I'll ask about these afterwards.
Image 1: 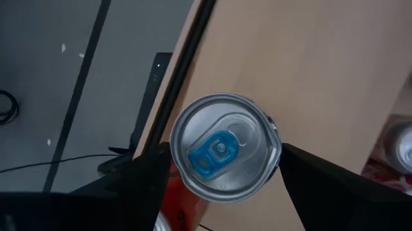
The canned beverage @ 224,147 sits 10.1 cm from the camera.
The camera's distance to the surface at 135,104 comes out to 135.1 cm.
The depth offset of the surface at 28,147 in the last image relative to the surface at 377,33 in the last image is 135.4 cm.
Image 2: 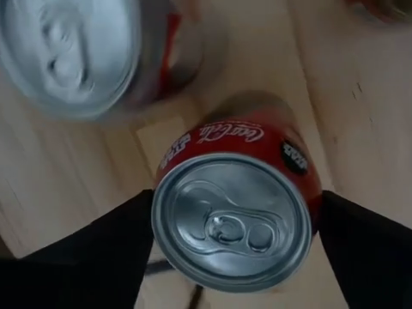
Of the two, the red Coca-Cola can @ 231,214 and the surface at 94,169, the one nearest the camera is the red Coca-Cola can @ 231,214.
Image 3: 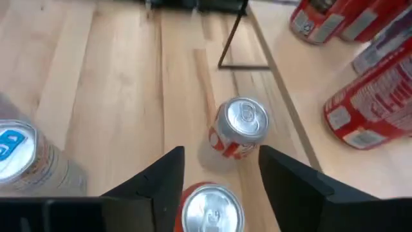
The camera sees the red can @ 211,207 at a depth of 17.5 cm.
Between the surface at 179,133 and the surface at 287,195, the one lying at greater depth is the surface at 179,133.
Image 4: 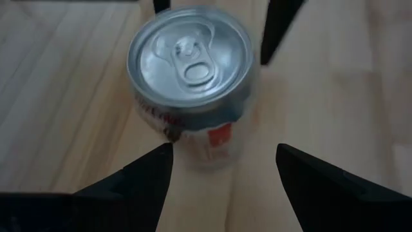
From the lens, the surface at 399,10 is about 24.5 cm away.
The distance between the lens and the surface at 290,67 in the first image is 21.2 cm.
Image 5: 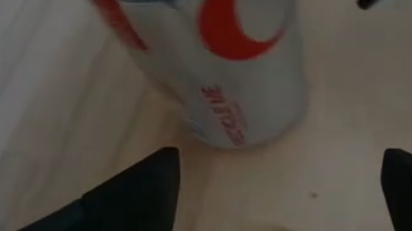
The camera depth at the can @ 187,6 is 10.7 cm.
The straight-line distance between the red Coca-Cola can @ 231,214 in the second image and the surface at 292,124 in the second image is 12.2 cm.
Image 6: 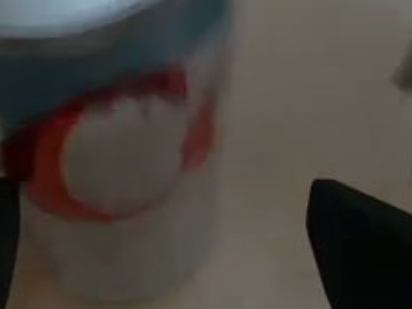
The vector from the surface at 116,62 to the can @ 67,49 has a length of 0.8 cm.
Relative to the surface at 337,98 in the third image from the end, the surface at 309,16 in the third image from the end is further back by 4.6 cm.
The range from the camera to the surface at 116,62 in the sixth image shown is 9.1 cm.
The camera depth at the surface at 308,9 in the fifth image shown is 22.0 cm.
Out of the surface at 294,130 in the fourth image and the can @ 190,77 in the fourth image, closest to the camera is the can @ 190,77 in the fourth image.
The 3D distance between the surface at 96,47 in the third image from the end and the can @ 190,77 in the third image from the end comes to 22.2 cm.
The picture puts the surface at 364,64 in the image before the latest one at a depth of 19.5 cm.
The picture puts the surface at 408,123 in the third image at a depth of 16.6 cm.
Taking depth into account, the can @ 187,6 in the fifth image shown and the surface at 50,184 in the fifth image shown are 14.4 cm apart.
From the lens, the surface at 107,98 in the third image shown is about 33.7 cm away.
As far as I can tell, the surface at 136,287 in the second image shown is 8.4 cm from the camera.
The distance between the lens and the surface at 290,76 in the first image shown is 21.2 cm.
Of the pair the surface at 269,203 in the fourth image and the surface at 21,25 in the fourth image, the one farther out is the surface at 21,25 in the fourth image.
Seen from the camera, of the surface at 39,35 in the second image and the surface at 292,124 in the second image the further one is the surface at 292,124 in the second image.
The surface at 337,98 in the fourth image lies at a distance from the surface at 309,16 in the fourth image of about 11.4 cm.
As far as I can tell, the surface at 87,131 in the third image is 30.4 cm from the camera.
